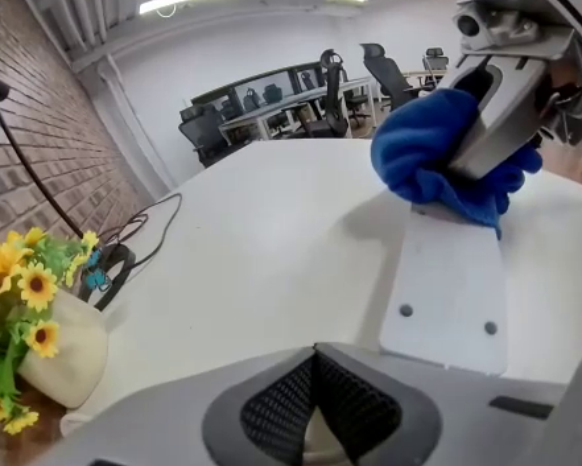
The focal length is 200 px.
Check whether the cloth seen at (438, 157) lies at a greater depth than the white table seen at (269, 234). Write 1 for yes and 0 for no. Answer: 0
